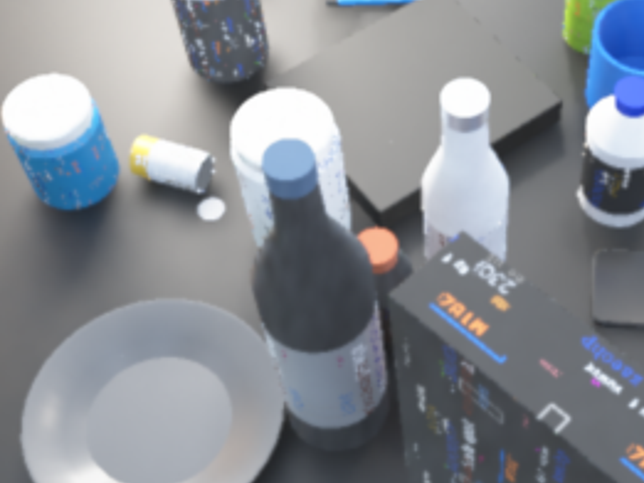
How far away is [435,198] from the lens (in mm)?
824

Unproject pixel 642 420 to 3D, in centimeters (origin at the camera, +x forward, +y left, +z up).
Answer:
(57.5, -15.7, -8.8)

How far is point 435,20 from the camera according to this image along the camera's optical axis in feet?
3.54

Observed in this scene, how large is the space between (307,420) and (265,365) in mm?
73

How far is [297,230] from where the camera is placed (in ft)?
2.26

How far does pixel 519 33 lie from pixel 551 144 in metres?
0.13

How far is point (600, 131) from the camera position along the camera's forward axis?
902 mm

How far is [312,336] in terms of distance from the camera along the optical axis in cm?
74.4

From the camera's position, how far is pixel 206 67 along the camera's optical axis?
1.08m

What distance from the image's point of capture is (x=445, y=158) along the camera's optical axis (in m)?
0.80

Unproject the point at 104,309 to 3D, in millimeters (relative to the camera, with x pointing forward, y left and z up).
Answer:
(975, 170, -54)

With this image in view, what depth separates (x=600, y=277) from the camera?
935 millimetres
